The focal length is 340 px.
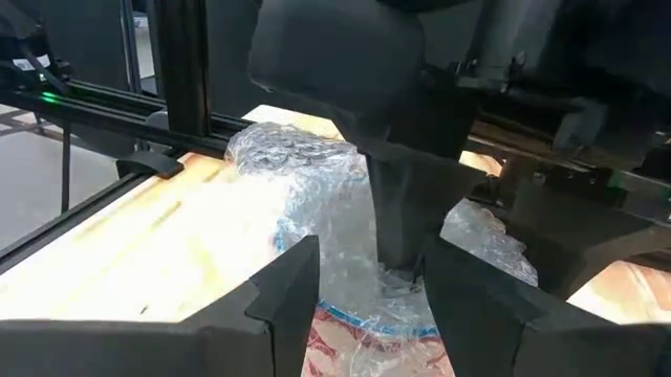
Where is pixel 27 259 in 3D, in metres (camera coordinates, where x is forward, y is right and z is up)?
(0.231, -0.211, -0.046)

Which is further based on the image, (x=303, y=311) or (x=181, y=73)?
(x=181, y=73)

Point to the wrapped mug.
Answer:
(362,337)

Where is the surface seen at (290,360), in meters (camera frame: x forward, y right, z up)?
(0.071, -0.010, -0.035)

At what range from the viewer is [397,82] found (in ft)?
0.261

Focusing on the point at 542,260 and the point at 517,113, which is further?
the point at 542,260

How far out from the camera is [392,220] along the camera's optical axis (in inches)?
4.52

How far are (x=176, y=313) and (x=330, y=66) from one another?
19.8 centimetres

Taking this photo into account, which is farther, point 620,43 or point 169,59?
point 169,59

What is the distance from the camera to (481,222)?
14.7 cm

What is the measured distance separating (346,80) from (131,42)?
1664 mm

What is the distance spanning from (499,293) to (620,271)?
33.3cm

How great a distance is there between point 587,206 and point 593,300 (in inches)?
8.13

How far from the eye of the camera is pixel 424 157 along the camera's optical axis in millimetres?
100

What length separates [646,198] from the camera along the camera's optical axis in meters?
0.114

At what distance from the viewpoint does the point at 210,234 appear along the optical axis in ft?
0.903

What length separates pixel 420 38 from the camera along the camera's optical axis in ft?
0.261

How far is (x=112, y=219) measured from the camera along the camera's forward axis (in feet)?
0.898
